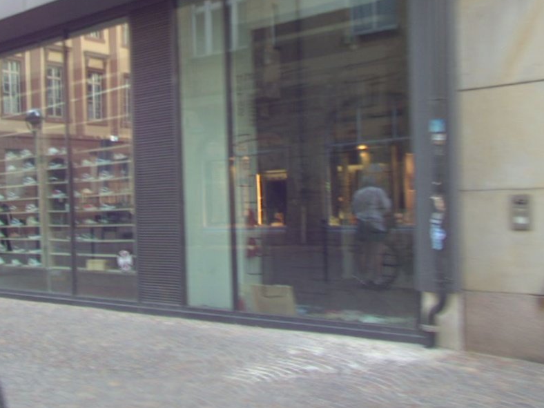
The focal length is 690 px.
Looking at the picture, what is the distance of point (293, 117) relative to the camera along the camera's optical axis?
18761 mm

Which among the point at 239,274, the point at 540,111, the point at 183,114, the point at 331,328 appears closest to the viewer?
the point at 540,111

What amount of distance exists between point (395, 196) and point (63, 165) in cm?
557

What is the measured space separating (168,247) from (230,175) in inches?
49.0

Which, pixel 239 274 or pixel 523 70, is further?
pixel 239 274

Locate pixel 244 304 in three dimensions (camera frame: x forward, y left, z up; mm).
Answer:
(7772, 330, -1095)

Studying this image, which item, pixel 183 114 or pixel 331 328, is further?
pixel 183 114

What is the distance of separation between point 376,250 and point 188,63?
5.18m

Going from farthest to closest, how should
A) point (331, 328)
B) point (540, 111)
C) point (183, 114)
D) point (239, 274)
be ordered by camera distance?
point (183, 114) > point (239, 274) > point (331, 328) > point (540, 111)

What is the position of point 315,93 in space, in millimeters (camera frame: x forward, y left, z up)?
(18305, -1005, 2760)

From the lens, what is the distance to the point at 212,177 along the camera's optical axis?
8.27 meters

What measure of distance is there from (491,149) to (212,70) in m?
3.35

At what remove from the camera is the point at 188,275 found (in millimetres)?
8115

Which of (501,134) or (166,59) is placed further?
(166,59)

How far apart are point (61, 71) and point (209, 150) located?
319 centimetres

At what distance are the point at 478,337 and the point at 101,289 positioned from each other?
6273mm

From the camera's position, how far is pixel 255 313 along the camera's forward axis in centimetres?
757

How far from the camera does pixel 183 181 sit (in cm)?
812

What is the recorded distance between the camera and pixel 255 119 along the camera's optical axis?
838cm

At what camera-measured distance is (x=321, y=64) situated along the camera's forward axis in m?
12.5

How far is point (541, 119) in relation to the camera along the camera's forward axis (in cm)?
605

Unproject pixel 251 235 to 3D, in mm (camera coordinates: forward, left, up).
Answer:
(8138, 264, -351)

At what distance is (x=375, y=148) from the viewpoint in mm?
12056
